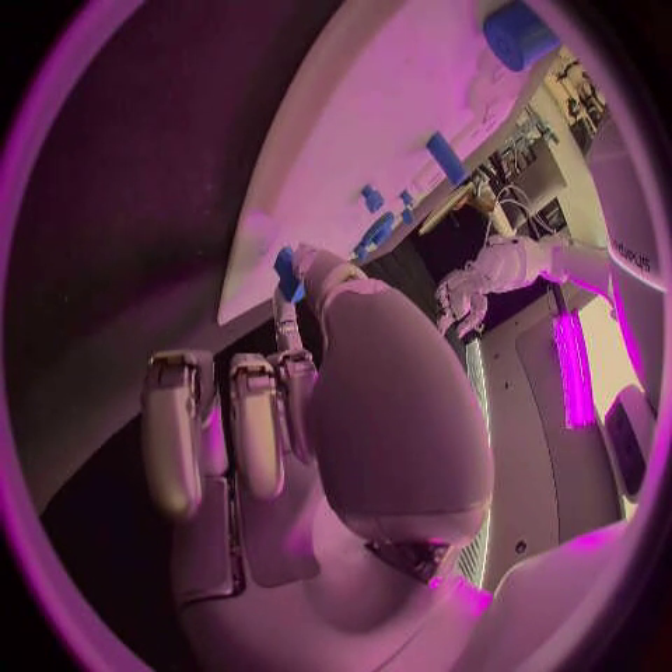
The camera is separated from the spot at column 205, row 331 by 6 inches.
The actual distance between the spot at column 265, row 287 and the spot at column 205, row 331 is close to 3 inches.
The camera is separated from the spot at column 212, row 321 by 6 inches.
